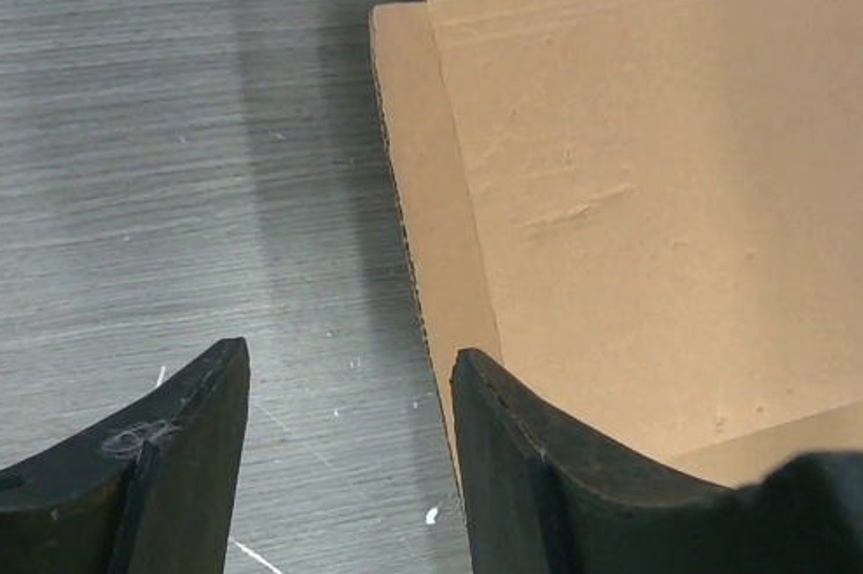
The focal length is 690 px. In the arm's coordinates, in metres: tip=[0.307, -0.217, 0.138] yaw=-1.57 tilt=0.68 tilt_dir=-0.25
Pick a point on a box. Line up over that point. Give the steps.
Box: at (645, 58)
Going straight down, the gripper lands at: (286, 244)
Error right in the picture ~ 0.142 m
Error up in the picture ~ 0.073 m
Picture right, in the arm's axes = (cos(yaw), sin(yaw)) = (cos(-1.57), sin(-1.57)) = (0.001, -1.000)
Picture up, in the arm's axes = (-sin(yaw), cos(yaw)) = (1.000, 0.001)
Move = error right * picture right + error up * picture up = 0.142 * (0.001, -1.000) + 0.073 * (1.000, 0.001) = (0.073, -0.142) m
New position = tip + move = (0.307, -0.217) + (0.073, -0.142) = (0.380, -0.359) m
Length of the move = sqrt(0.073**2 + (-0.142)**2) = 0.160 m
Lined up before the move (within 0.02 m)? 0.160 >= 0.02, so no
